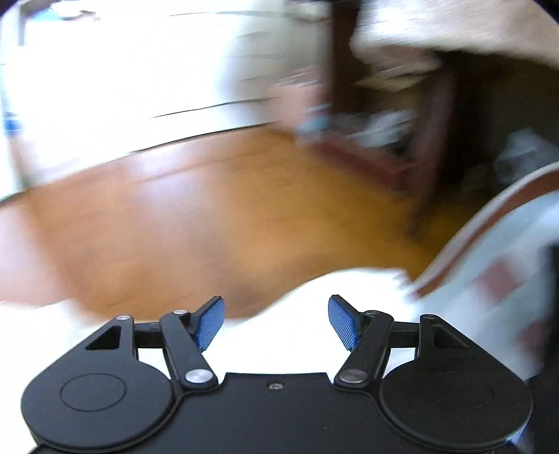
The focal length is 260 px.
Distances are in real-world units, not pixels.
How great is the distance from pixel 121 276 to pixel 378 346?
0.399 metres

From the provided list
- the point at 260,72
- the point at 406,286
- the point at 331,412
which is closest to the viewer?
the point at 331,412

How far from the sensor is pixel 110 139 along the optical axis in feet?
2.722

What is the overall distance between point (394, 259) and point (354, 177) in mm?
345

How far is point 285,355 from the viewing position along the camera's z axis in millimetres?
244

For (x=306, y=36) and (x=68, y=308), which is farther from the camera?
(x=306, y=36)

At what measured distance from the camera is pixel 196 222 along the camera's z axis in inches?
19.02

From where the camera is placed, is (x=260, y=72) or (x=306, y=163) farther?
(x=260, y=72)

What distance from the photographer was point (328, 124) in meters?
0.812

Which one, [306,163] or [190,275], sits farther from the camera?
[306,163]

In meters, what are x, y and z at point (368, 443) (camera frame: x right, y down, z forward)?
(0.017, 0.037, 0.036)

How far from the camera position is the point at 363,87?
0.765 meters

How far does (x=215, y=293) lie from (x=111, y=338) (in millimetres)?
275

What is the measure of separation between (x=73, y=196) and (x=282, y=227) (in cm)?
63.7

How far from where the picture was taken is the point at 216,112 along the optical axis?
1010 millimetres

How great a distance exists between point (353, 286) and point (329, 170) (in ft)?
1.638

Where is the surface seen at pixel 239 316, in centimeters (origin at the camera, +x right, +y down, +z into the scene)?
(-4.3, 8.9, 31.5)

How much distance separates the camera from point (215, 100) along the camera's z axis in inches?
38.65

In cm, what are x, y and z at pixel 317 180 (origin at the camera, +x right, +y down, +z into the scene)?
(10.9, -16.6, 65.3)

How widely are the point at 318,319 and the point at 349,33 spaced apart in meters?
0.901

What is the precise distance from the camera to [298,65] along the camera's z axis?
1.063m

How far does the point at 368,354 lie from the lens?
66 mm

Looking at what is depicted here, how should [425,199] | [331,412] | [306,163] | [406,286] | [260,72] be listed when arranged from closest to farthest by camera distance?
[331,412] → [406,286] → [425,199] → [306,163] → [260,72]
